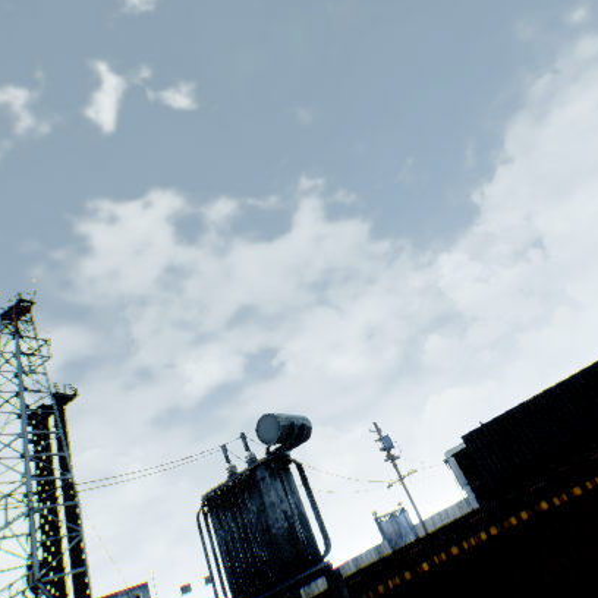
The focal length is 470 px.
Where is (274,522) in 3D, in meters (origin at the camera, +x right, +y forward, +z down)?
(-0.55, 12.64, 5.67)

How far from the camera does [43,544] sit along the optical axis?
4056cm

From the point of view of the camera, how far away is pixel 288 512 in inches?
499

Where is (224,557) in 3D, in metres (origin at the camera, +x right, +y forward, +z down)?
(-1.87, 13.16, 6.75)

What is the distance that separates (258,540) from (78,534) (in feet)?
107

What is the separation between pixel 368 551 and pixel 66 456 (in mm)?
35670

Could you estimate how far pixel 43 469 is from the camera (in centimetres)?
4384

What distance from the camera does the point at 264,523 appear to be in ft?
41.9

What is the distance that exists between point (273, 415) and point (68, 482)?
3622cm

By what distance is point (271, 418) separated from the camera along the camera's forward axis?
13087 millimetres

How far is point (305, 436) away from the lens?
13.7 meters

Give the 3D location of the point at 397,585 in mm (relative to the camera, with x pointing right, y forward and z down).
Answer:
(2791, 13577, 7838)

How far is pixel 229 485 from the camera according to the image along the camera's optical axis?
13214 mm

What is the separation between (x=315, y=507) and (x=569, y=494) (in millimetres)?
6520

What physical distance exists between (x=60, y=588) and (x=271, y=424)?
37074mm

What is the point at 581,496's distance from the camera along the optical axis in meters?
11.8

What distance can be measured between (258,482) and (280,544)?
1547mm

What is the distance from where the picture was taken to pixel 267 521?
12752 mm
